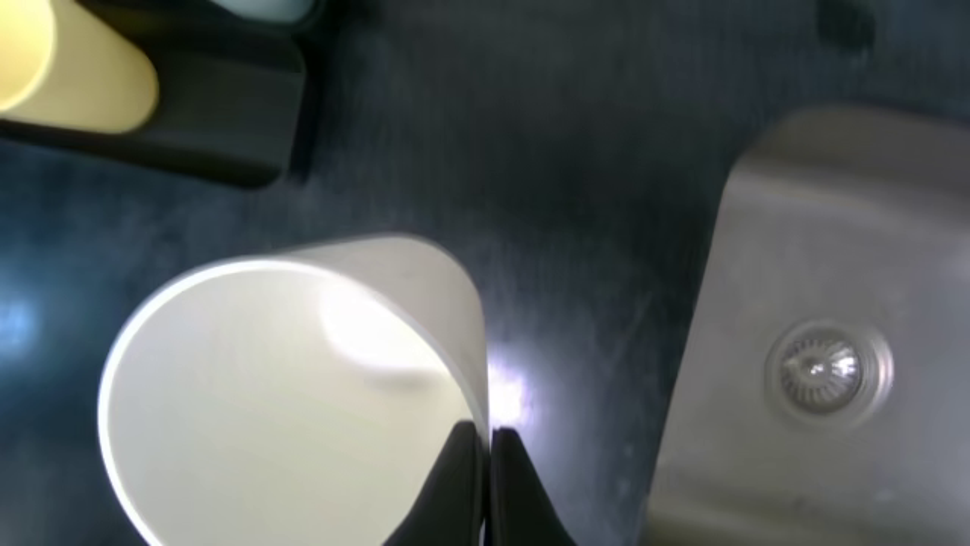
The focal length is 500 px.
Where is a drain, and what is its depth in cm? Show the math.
Location: (829, 361)
Opposite edges: (767, 372), (891, 372)
Span in the image = 891 - 767 = 124 px
Physical span: about 7.6 cm
Depth = focal length * physical span / span in the image = 500 * 7.6 / 124 = 30.6 cm
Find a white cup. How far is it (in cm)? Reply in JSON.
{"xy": [294, 379], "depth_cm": 14.2}
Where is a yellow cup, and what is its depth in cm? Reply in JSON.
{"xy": [79, 81], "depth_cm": 25.3}
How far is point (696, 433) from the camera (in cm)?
31.1
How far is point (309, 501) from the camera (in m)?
0.12
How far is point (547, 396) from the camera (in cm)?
31.4
